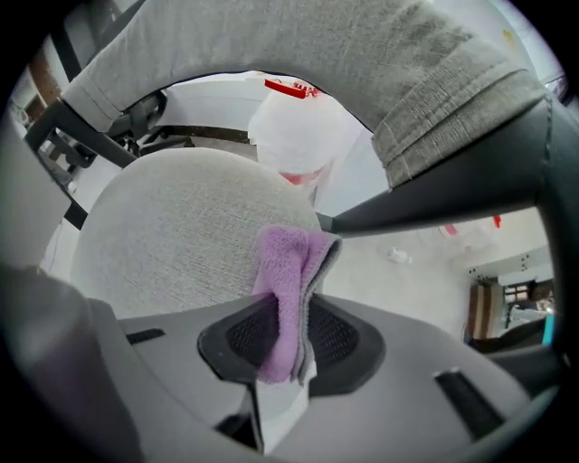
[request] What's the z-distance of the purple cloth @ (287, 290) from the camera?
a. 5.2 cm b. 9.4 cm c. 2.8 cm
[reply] b.
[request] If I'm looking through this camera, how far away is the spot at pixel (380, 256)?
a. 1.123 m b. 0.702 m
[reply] b.
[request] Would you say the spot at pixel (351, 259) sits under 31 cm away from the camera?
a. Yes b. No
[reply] b.
